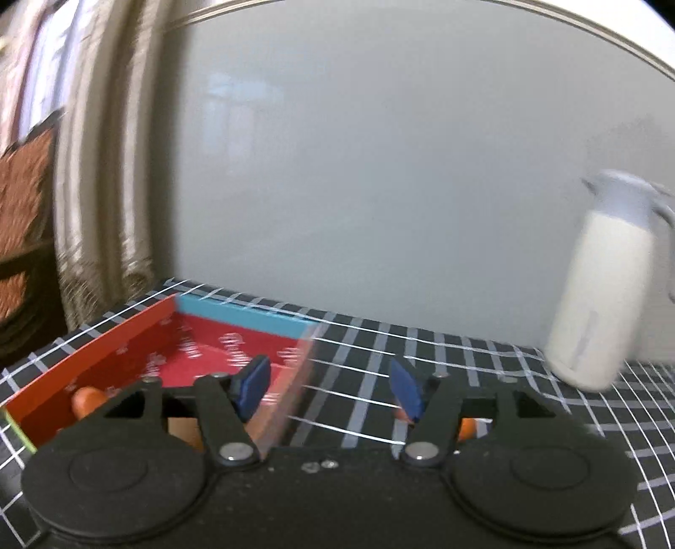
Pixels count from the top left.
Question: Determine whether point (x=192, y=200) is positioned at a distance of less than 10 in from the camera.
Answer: No

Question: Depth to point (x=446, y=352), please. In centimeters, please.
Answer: Around 37.3 cm.

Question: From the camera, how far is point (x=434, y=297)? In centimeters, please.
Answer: Roughly 44.3 cm from the viewpoint.

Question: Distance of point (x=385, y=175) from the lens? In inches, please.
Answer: Point (x=385, y=175) sits about 16.5 in away.

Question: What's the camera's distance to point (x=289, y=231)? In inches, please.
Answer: Point (x=289, y=231) sits about 19.2 in away.

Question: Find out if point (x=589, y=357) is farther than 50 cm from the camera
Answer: No

